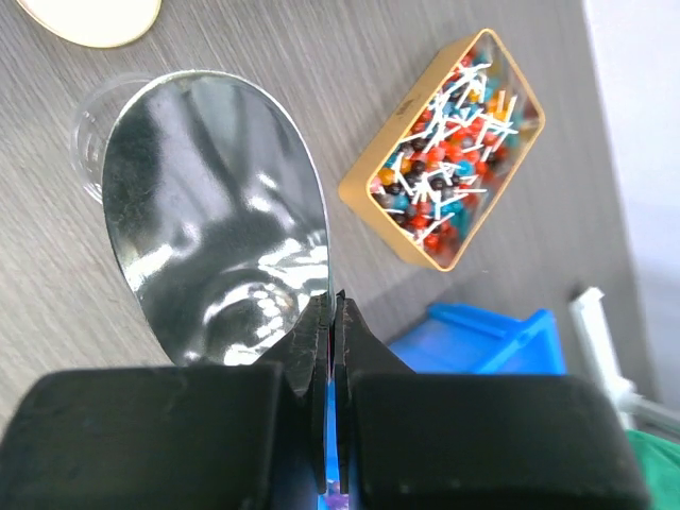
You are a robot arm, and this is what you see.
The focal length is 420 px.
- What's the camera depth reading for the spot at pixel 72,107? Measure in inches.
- In camera coordinates, the spot at pixel 72,107 has a depth of 10.3 inches.
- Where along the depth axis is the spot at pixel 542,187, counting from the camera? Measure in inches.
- The spot at pixel 542,187 is at a depth of 19.0 inches.
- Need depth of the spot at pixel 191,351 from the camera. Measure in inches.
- From the viewpoint of this photo, the spot at pixel 191,351 is 5.5 inches away.
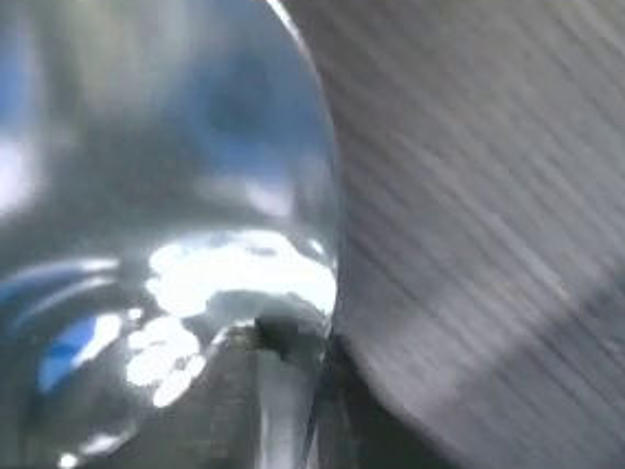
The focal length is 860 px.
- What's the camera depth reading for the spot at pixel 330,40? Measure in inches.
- In camera coordinates, the spot at pixel 330,40 has a depth of 5.5 inches.
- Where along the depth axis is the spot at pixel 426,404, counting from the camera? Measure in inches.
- The spot at pixel 426,404 is at a depth of 6.7 inches.
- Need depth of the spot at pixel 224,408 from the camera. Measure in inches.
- From the viewpoint of this photo, the spot at pixel 224,408 is 4.1 inches away.
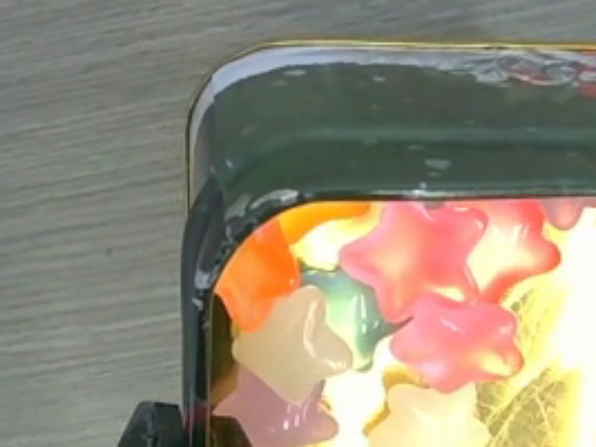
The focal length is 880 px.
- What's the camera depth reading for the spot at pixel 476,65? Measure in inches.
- In camera coordinates, the spot at pixel 476,65 has a depth of 5.8 inches.
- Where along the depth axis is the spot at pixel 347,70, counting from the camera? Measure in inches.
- The spot at pixel 347,70 is at a depth of 5.6 inches.
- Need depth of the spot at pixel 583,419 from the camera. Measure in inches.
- From the viewpoint of this photo, the spot at pixel 583,419 is 6.5 inches away.
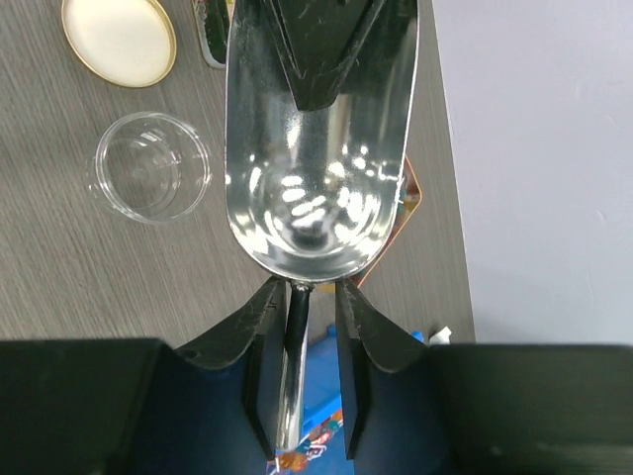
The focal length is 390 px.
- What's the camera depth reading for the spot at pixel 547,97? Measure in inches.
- In camera coordinates, the spot at pixel 547,97 has a depth of 21.1 inches.
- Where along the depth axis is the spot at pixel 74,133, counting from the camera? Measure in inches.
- The spot at pixel 74,133 is at a depth of 11.7 inches.
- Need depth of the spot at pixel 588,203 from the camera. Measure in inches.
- From the viewpoint of this photo, the spot at pixel 588,203 is 21.3 inches away.
